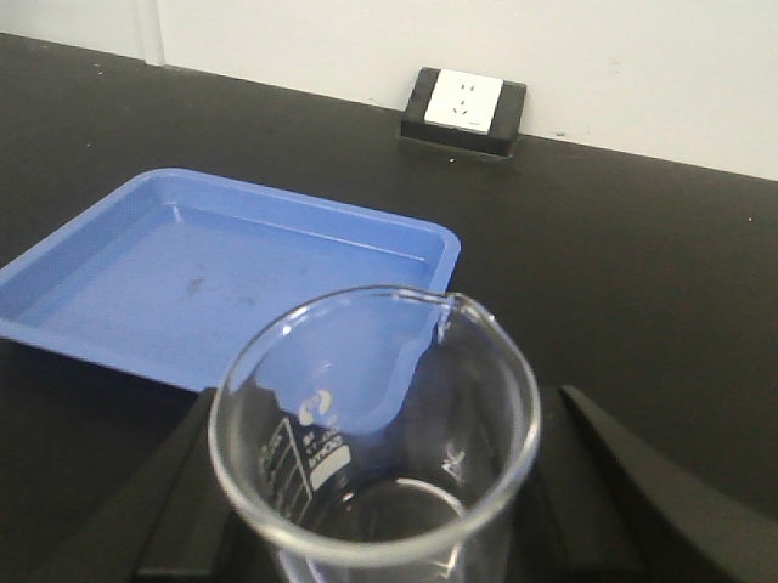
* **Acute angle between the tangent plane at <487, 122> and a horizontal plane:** 32°
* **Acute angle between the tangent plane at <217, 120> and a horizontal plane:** 0°
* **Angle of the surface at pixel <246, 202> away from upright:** 20°
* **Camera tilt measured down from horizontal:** 38°
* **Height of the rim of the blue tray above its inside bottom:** 1.2 inches
